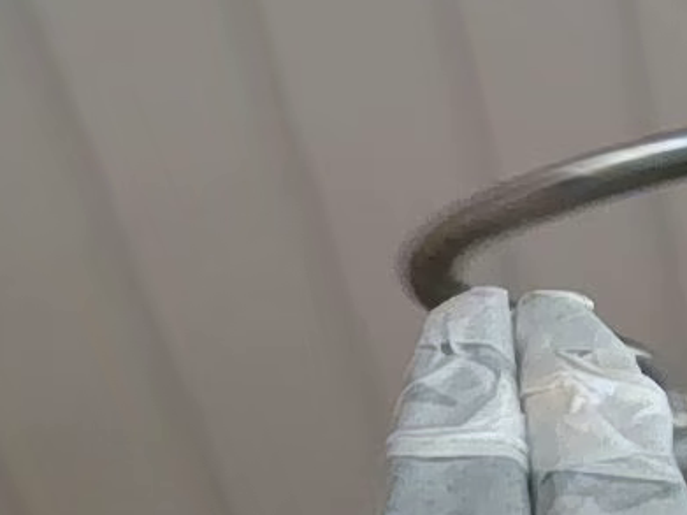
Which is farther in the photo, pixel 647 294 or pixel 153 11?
pixel 647 294

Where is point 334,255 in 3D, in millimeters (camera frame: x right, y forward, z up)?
(-2, 471, 0)

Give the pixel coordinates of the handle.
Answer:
[659, 155]

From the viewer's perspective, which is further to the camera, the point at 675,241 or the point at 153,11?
the point at 675,241

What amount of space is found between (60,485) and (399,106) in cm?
20.4

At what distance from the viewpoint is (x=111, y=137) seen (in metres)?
0.436

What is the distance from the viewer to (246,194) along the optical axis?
1.490ft

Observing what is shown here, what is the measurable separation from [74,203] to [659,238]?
251 millimetres

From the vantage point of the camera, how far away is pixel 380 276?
0.479m

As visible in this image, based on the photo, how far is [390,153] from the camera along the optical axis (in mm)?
466

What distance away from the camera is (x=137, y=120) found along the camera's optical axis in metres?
0.436

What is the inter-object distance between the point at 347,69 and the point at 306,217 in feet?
0.194

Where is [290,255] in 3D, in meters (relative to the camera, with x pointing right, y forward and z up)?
(-0.020, 0.466, 0.000)

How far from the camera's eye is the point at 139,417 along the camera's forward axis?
0.466 metres

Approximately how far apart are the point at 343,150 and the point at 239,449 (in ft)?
0.430

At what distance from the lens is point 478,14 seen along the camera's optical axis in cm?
46.1

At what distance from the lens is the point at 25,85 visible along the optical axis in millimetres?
422
